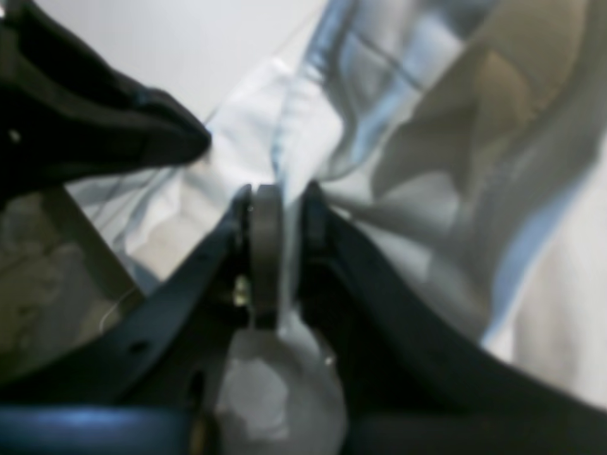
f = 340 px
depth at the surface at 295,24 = 6 inches
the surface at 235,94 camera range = 6 inches
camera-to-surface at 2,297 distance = 5 inches
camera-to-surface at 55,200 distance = 5 inches
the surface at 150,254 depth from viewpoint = 6 inches
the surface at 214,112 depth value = 6 inches
